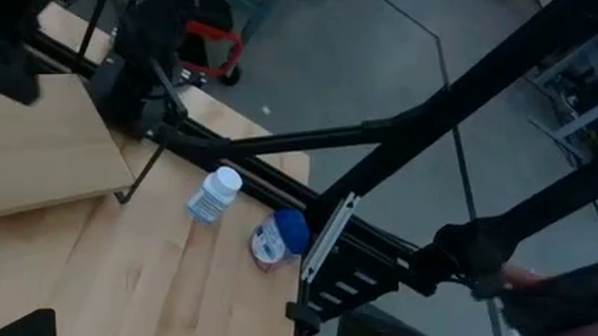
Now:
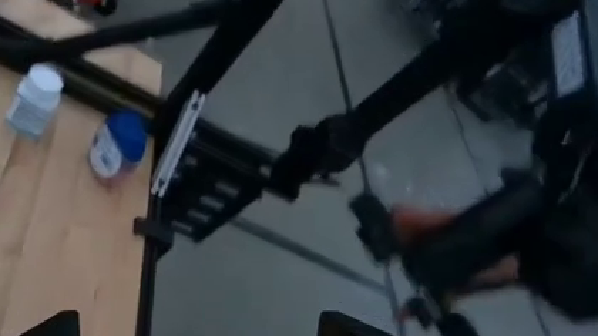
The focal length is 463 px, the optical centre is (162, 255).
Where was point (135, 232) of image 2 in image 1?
[287, 315]
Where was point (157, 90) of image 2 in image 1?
[306, 180]
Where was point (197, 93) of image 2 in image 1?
[352, 194]
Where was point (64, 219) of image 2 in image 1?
[229, 299]
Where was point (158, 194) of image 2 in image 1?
[307, 280]
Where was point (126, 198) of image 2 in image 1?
[279, 283]
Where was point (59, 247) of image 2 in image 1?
[225, 324]
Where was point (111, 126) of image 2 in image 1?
[279, 220]
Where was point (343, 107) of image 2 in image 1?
[461, 182]
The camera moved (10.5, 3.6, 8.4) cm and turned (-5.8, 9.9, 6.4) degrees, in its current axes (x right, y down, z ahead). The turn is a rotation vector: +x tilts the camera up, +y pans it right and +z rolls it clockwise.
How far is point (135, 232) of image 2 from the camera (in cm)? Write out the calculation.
In image 1: (287, 315)
Lens distortion: small
Corrected for the turn = (287, 315) rotated by (5.8, -9.9, -6.4) degrees = (207, 257)
Disparity in x = 207 − 135 = 72 px
Pixels from centre = 207 − 162 = 45 px
Depth = (focal length × move right − pixels from centre × move ahead) ÷ disparity = (463 × 10.5 − 45 × 8.4) ÷ 72 = (4861.5 − 378) ÷ 72 = 4483.5 ÷ 72 = 62.3 cm
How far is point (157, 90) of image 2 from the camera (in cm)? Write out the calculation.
In image 1: (306, 180)
Lens distortion: small
Corrected for the turn = (306, 180) rotated by (5.8, -9.9, -6.4) degrees = (213, 123)
Disparity in x = 213 − 157 = 56 px
Pixels from centre = 213 − 162 = 51 px
Depth = (focal length × move right − pixels from centre × move ahead) ÷ disparity = (463 × 10.5 − 51 × 8.4) ÷ 56 = (4861.5 − 428.4) ÷ 56 = 4433.1 ÷ 56 = 79.2 cm
